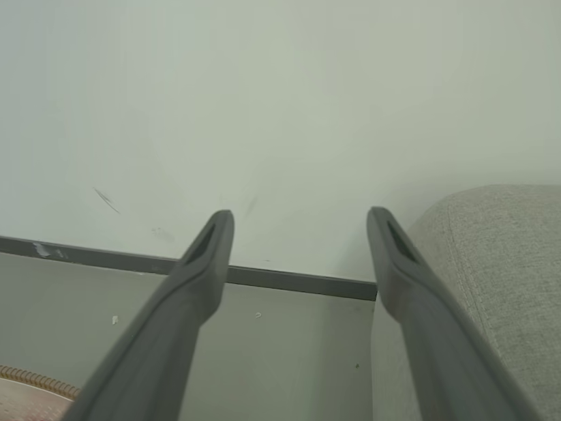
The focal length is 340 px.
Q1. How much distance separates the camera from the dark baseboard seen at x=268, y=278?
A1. 608 millimeters

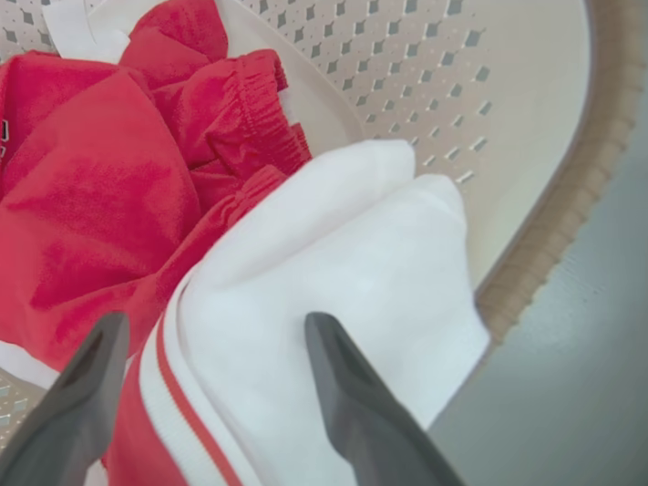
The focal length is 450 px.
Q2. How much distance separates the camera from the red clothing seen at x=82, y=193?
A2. 162 millimeters

